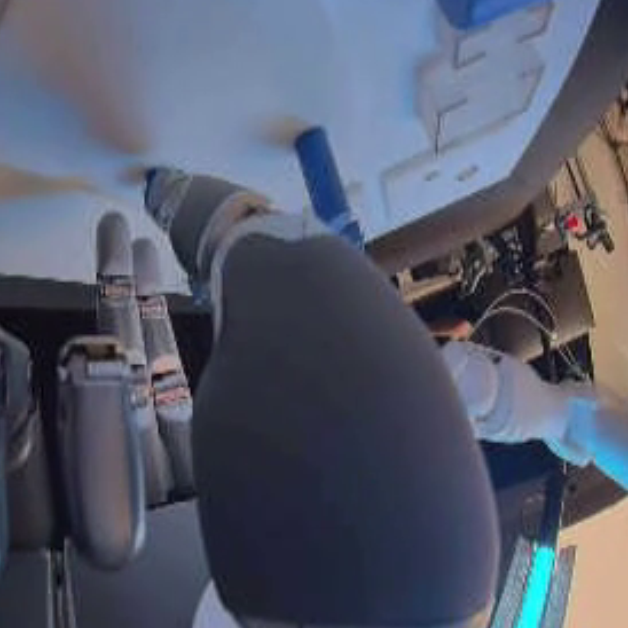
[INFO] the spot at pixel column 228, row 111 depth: 0.120 meters
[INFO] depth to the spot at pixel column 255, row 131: 0.140 meters
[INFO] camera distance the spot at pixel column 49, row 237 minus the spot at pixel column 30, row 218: 0.021 meters
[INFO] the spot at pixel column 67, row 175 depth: 0.102 meters
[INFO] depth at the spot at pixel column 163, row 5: 0.067 meters
